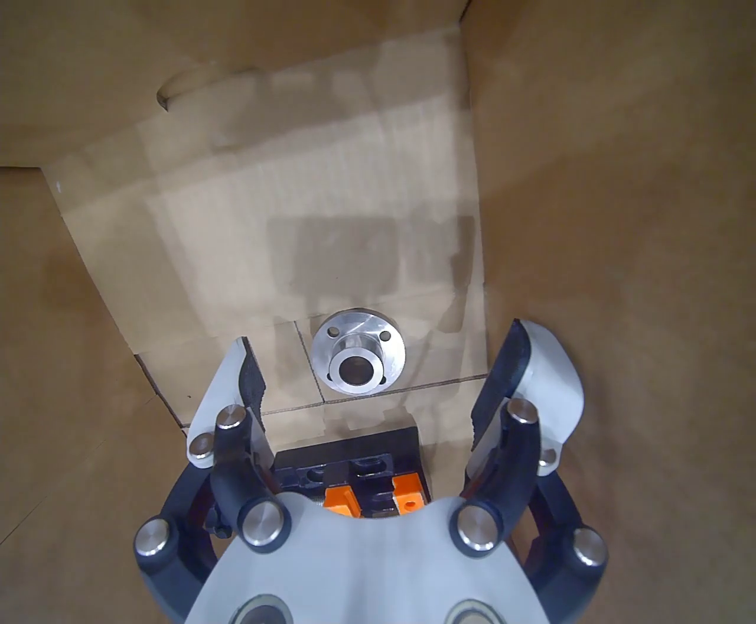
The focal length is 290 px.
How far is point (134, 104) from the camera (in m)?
0.115
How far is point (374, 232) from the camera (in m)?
0.148
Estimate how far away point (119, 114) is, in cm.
11.8
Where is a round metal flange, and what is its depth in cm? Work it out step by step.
Location: (358, 347)
Opposite edges: (312, 343), (404, 361)
Size in the image = √((404 − 312)² + (361 − 343)²) = 94 px
True size ≈ 5.5 cm
Distance = focal length × true size ÷ size in the image = 290 × 5.5 ÷ 94 = 17.0 cm
